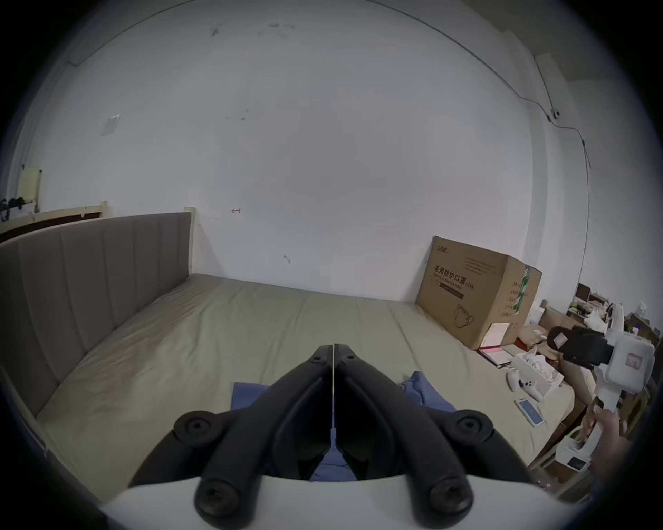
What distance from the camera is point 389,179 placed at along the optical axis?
1087 mm

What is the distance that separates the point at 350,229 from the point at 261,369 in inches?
34.32

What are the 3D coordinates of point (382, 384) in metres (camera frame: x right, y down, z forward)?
(0.020, 0.048, 0.069)

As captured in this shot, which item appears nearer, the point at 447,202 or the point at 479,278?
the point at 479,278

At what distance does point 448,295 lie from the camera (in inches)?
40.51

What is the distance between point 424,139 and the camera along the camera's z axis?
1.05 m

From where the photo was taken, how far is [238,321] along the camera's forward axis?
0.67 metres

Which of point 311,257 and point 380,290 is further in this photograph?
point 380,290

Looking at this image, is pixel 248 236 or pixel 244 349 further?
pixel 248 236

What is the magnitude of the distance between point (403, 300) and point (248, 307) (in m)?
1.02

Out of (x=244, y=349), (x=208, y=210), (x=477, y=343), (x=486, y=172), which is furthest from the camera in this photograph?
(x=486, y=172)

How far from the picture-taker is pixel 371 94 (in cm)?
91.8

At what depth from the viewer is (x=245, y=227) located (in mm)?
1014

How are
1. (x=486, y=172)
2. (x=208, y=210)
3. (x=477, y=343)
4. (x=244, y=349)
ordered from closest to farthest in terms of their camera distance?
(x=244, y=349) < (x=477, y=343) < (x=208, y=210) < (x=486, y=172)

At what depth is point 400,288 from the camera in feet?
4.22

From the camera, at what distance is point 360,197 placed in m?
1.09

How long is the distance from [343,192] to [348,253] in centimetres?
35.6

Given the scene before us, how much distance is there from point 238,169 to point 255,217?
0.967 ft

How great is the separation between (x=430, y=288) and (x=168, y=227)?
1.52 metres

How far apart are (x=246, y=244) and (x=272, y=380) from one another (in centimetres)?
79.8

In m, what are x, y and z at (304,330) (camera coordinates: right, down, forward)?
(-0.104, 0.248, 0.727)

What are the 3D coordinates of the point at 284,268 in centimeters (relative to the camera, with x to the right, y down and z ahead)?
(-27.4, 1.8, 111.3)

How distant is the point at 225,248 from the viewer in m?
1.02
